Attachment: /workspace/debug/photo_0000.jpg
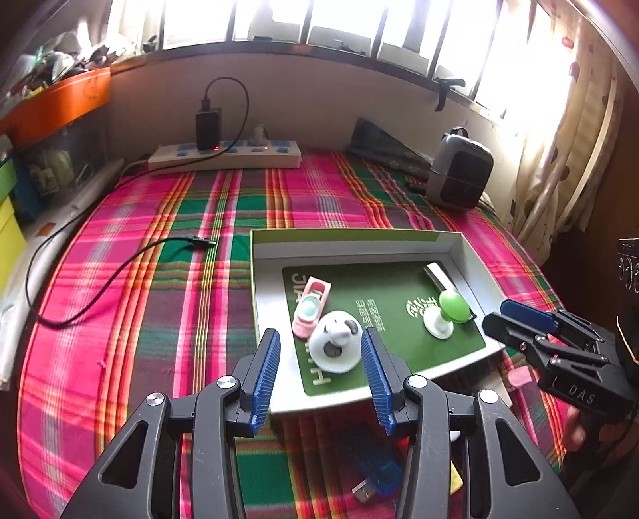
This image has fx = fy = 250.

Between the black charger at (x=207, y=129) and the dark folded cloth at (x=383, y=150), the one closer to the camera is the black charger.
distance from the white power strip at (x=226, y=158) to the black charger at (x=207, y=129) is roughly 6.1 cm
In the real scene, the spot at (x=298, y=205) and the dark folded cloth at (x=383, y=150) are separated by 28.3 cm, point to point.
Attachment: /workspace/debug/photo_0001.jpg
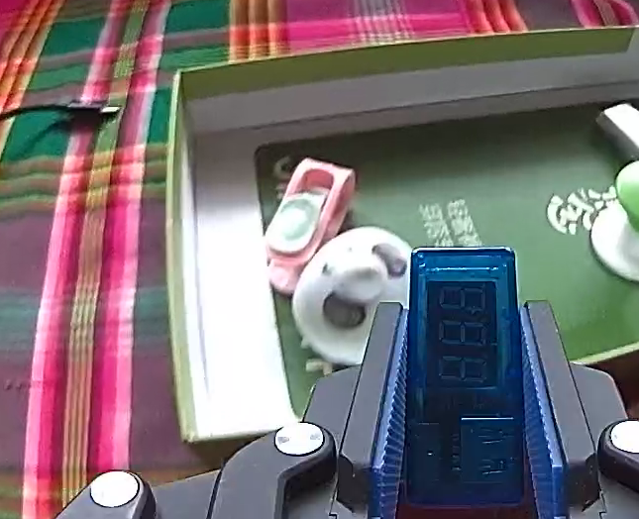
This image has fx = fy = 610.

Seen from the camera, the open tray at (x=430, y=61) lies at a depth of 24.0 cm.
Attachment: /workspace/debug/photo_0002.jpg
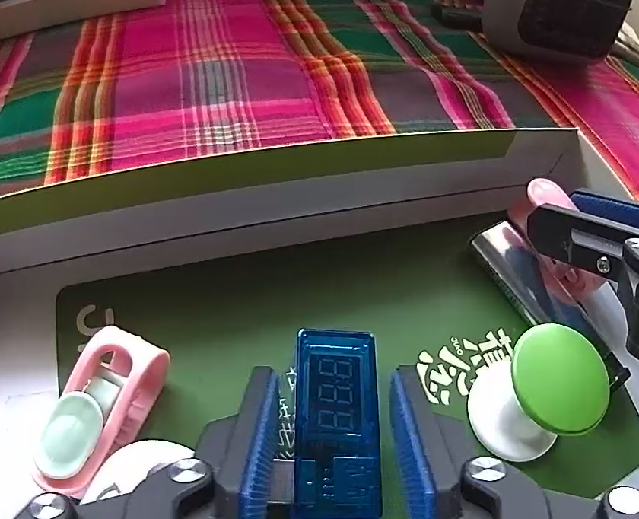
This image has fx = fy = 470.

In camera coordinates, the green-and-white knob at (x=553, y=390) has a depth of 10.9 cm.
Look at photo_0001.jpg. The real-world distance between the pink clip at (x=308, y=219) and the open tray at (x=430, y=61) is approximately 9.4 cm.
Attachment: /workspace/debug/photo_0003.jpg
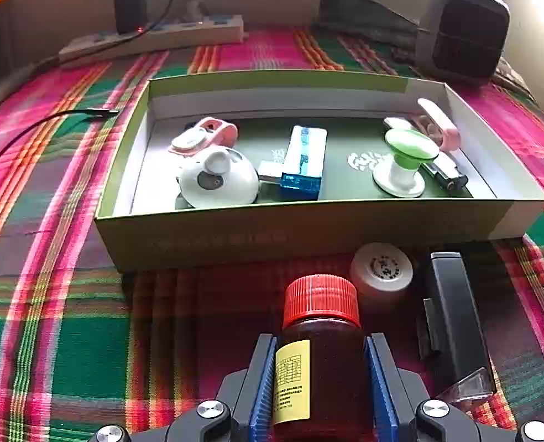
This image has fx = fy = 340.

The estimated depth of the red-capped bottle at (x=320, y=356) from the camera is 9.5 cm.
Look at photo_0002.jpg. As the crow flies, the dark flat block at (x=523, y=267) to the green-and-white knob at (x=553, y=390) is 5.9 cm.
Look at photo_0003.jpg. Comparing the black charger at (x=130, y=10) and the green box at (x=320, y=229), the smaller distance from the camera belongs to the green box.
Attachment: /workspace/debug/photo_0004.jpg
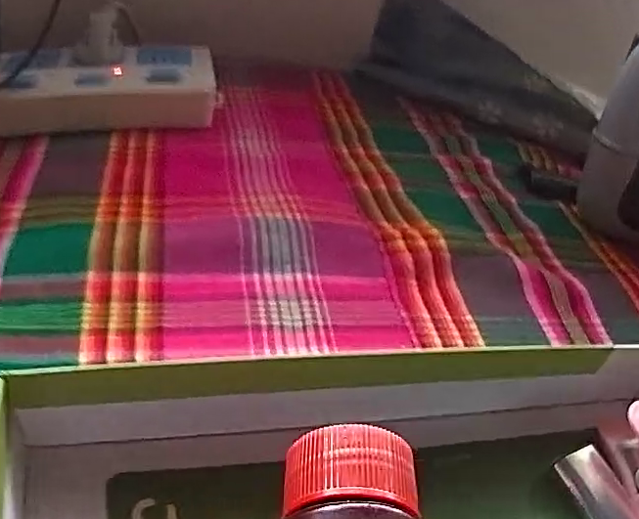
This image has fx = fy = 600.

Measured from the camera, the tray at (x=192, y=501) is 16.2 cm away.
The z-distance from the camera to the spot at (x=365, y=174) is 33.5 cm.
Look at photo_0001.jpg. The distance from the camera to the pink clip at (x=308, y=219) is 19.7 cm.
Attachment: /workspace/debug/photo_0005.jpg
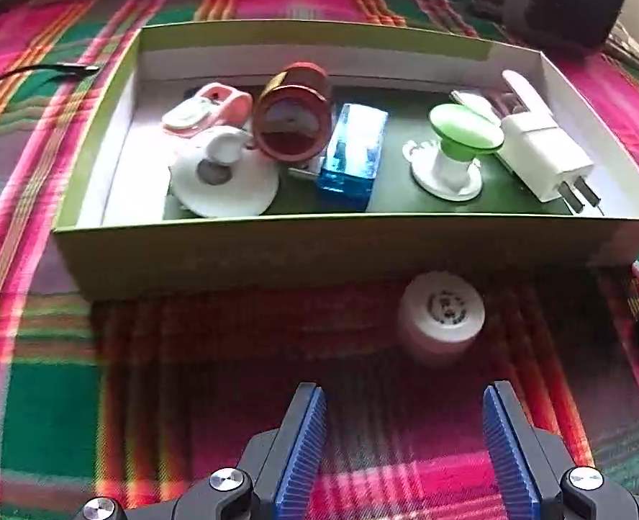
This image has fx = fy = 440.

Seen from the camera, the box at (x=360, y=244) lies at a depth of 13.6 cm.
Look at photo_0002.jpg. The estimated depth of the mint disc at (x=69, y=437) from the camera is 9.4 cm.
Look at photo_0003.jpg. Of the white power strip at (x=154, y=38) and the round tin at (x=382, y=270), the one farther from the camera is the white power strip.
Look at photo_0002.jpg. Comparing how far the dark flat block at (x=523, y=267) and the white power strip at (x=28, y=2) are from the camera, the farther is the white power strip.
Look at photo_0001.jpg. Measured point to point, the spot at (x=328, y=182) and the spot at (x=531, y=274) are 7.9 cm apart.
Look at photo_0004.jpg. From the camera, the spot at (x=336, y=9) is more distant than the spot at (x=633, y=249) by 7.6 cm.
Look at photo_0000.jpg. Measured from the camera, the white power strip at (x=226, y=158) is 33.7 cm away.
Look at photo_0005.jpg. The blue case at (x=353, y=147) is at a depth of 17.9 cm.
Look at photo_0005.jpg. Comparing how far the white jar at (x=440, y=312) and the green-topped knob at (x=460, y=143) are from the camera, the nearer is the white jar.
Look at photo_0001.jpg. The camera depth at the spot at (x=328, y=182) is 21.6 cm.
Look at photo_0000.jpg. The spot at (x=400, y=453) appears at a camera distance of 12.6 cm.
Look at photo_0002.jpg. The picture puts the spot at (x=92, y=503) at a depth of 7.2 cm.
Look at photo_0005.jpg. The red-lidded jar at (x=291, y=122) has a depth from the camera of 16.2 cm.
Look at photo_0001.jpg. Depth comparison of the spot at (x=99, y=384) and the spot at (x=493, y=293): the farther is the spot at (x=99, y=384).
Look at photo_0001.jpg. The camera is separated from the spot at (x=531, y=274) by 20.8 cm.
